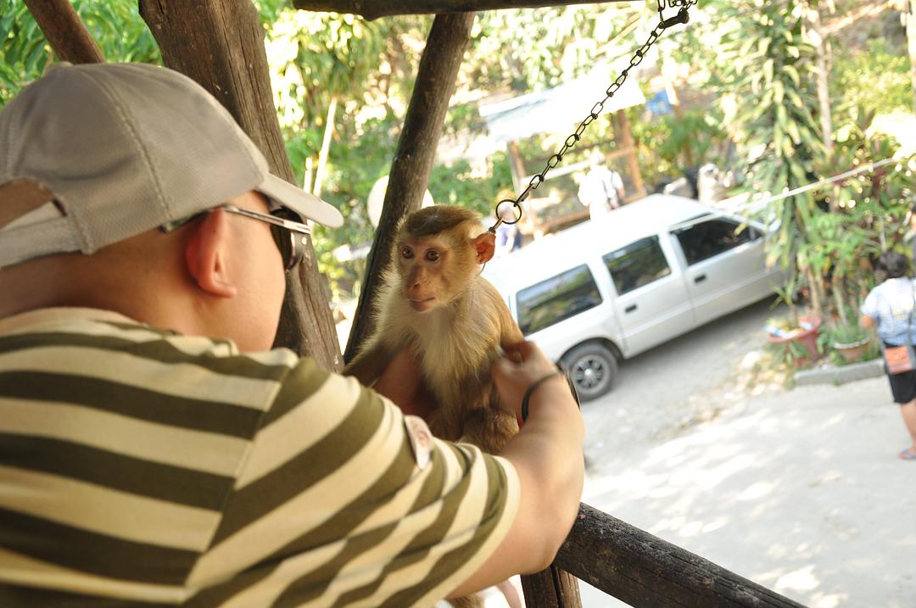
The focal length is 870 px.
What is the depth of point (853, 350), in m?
6.992
